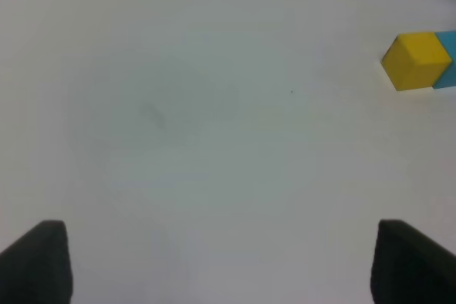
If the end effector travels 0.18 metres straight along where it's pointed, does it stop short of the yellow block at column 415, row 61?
yes
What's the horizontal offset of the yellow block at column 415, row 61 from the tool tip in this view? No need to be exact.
18 centimetres to the right
